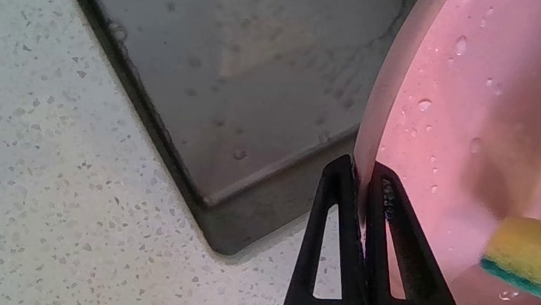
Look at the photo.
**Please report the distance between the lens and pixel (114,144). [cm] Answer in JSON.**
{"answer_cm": 24.8}

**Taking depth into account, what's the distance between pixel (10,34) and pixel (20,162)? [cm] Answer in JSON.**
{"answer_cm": 6.7}

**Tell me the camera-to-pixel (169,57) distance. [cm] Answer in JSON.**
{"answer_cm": 46.6}

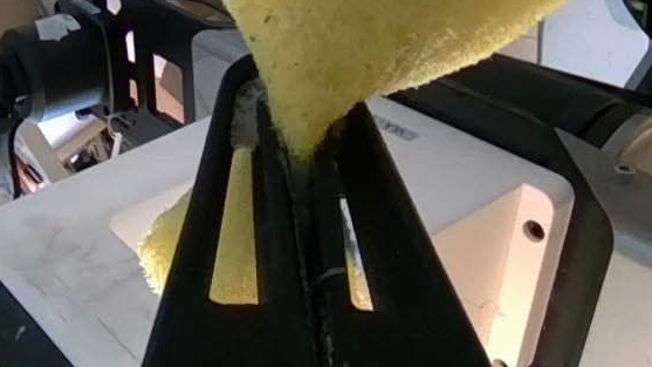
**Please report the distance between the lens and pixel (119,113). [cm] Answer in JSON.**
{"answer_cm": 66.7}

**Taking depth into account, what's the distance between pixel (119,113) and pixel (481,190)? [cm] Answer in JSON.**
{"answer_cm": 38.3}

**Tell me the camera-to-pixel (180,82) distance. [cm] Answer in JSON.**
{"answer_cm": 60.0}

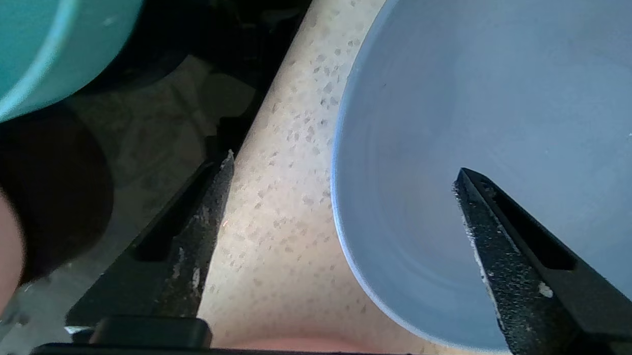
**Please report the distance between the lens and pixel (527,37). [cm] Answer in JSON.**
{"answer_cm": 14.1}

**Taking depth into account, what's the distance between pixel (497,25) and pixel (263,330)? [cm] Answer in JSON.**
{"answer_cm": 18.3}

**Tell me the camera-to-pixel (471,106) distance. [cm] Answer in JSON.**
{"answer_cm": 15.0}

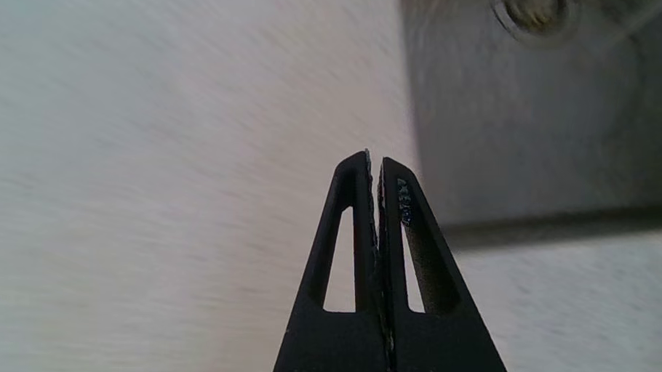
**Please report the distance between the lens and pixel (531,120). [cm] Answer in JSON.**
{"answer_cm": 55.6}

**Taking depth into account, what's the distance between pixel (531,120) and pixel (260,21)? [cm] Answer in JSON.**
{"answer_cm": 38.6}

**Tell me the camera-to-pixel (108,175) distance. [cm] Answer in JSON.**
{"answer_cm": 26.6}

